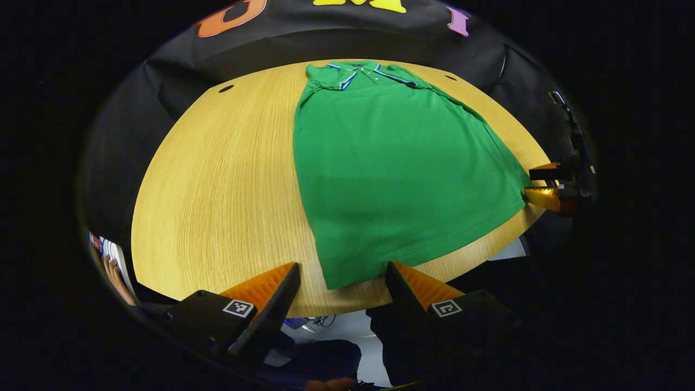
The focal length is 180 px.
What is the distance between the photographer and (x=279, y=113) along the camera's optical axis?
230 millimetres

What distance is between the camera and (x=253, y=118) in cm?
22.8

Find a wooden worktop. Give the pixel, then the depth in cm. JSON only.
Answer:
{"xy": [217, 179], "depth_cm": 17.2}

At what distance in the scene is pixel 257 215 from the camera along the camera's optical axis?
15.3cm

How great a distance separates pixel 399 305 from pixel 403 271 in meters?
0.03

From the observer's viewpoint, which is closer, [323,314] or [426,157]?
[323,314]

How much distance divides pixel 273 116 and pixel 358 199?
20.5 cm

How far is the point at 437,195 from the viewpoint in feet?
0.54

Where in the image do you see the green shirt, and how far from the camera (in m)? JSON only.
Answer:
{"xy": [396, 168], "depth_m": 0.178}

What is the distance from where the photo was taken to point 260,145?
0.20 meters

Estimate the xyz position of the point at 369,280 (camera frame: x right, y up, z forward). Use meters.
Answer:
(0.020, -0.081, 0.135)

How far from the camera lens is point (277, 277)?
10.7 cm

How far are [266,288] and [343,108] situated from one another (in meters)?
0.26

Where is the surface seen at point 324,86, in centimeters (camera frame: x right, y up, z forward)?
(-4.0, 23.6, 25.5)

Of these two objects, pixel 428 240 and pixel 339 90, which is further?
pixel 339 90

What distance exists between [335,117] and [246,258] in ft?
0.73

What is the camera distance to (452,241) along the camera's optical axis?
0.15 m

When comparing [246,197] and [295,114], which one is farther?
[295,114]

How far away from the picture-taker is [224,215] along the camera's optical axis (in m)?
0.15
